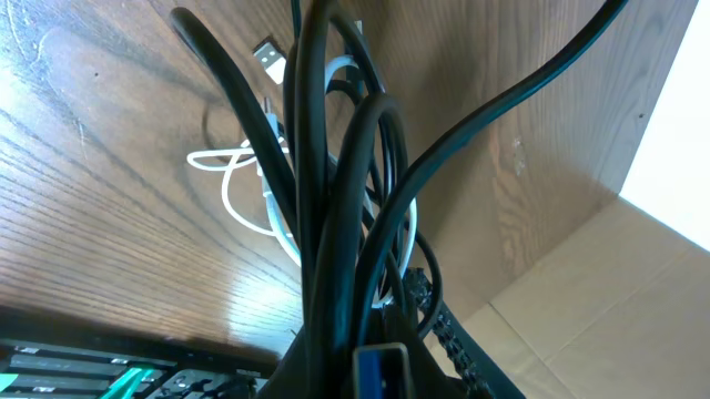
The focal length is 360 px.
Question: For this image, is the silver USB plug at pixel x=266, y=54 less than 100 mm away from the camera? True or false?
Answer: false

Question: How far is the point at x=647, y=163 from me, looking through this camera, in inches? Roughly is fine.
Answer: Close to 29 in.

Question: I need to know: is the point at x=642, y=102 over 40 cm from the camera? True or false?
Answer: true

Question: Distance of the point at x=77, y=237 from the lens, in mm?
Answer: Depth: 232 mm.

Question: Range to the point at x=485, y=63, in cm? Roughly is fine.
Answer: Roughly 33 cm.

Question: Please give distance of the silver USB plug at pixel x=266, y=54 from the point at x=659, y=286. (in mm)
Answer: 913 mm

